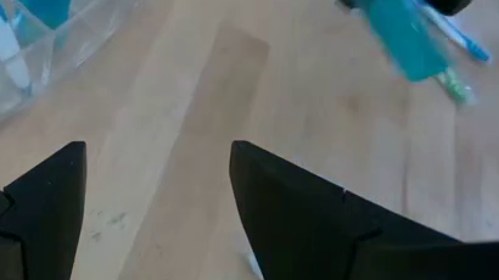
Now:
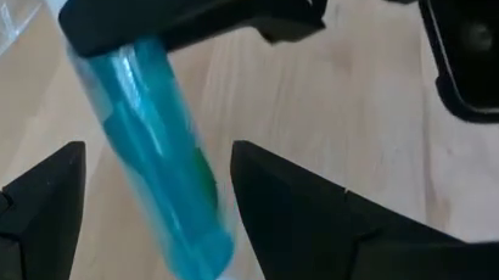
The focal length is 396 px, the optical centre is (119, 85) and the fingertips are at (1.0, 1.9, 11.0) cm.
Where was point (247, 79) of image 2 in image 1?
[286, 97]
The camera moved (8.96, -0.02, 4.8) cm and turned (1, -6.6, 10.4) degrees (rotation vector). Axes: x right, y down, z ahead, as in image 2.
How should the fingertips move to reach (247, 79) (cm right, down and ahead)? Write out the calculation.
In image 1: (286, 97)
Lens distortion: small
Without the rotation = (286, 97) rotated by (-1, 6.6, -10.4) degrees = (343, 68)
Parallax in x = 343 - 247 = 96 px
Pixels from centre = 343 - 119 = 224 px
Depth = (focal length × move right - pixels from centre × move ahead) / parallax = (396 × 8.96 - 224 × 4.8) / 96 = (3548.16 - 1075.2) / 96 = 2472.96 / 96 = 25.8 cm
Right of the camera = (x - centre x) × depth / focal length = (247 - 119) × 25.8 / 396 = 8.3 cm
Down from the camera = (y - centre y) × depth / focal length = (79 - 85) × 25.8 / 396 = -0.4 cm
Offset = (right, down, depth) - fingertips = (8.3, -0.4, 25.8) - (1.0, 1.9, 11.0) = (7.3, -2.3, 14.8) cm
Between the fingers? no
